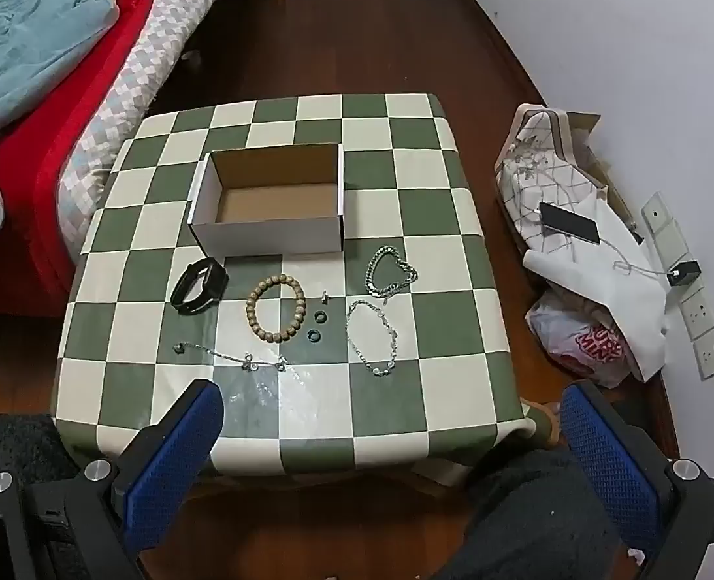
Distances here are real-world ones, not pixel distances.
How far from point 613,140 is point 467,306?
810 millimetres

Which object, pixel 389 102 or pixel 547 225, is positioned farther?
pixel 547 225

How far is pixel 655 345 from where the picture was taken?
0.643m

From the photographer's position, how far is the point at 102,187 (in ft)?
1.931

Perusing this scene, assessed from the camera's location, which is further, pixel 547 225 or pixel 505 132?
pixel 505 132

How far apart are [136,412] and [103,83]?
687 millimetres

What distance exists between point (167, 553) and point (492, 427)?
0.746 metres

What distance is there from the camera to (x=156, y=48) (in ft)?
2.533

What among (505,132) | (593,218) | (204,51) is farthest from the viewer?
(204,51)

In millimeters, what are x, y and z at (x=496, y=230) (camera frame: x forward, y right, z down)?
(1049, 380, -162)

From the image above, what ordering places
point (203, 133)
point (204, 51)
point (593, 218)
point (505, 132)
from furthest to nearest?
point (204, 51)
point (505, 132)
point (593, 218)
point (203, 133)

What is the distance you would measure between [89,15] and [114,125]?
430 millimetres

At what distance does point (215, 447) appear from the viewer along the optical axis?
38.2 cm

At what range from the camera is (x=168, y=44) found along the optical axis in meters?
0.805

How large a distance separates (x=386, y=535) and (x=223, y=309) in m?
0.561

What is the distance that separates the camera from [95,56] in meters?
0.692

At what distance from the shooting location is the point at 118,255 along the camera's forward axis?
492 millimetres

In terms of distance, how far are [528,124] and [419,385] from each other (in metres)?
0.718

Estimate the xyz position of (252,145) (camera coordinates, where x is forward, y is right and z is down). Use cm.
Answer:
(58.3, -16.6, -22.1)

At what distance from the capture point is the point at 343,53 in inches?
57.90

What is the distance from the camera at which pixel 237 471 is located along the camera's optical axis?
386mm

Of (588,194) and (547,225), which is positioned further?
(588,194)

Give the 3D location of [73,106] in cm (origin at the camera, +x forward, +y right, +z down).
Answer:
(59.7, -58.0, -35.0)
